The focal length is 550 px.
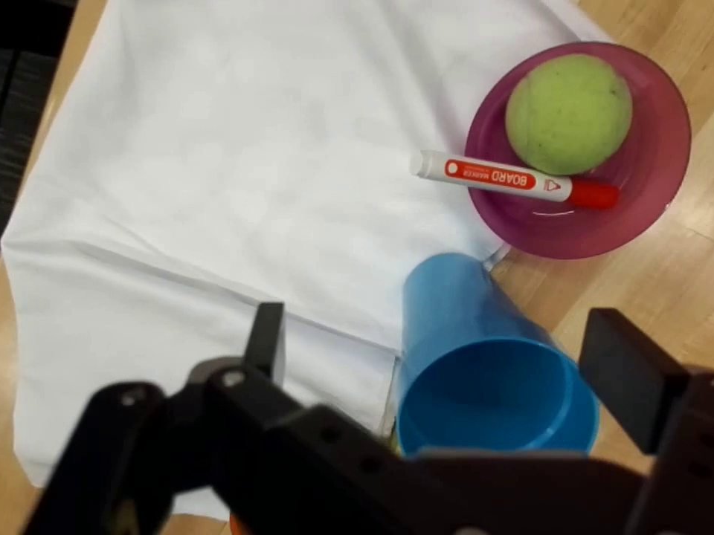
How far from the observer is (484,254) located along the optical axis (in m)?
0.37

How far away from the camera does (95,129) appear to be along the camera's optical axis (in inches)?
14.57

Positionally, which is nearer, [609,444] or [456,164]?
[456,164]

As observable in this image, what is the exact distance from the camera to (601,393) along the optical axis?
5.99 inches

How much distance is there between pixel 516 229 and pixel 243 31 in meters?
0.21

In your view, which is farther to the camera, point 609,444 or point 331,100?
point 609,444

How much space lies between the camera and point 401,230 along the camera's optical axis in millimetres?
375

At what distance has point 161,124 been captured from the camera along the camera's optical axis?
36.8 cm

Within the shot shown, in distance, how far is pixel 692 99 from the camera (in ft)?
1.10

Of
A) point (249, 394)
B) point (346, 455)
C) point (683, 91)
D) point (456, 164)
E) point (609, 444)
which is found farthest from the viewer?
point (609, 444)

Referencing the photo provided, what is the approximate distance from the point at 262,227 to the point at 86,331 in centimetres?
16.6

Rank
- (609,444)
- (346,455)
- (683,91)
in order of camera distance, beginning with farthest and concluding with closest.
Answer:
(609,444) → (683,91) → (346,455)

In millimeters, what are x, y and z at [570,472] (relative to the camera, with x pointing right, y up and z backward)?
(36, -35, -94)

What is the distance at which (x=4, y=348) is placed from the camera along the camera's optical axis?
1.423 feet

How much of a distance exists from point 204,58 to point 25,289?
22.3cm

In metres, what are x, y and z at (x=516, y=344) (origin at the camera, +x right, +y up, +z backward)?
(0.089, -0.043, -0.307)

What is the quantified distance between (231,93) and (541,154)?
20.1 cm

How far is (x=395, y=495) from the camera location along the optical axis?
3.06 inches

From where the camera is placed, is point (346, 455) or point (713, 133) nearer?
point (346, 455)

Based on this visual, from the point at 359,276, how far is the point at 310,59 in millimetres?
148

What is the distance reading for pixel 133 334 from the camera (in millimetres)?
414

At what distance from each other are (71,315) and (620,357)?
39.5cm

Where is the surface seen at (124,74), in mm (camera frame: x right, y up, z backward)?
(-155, 129, -359)
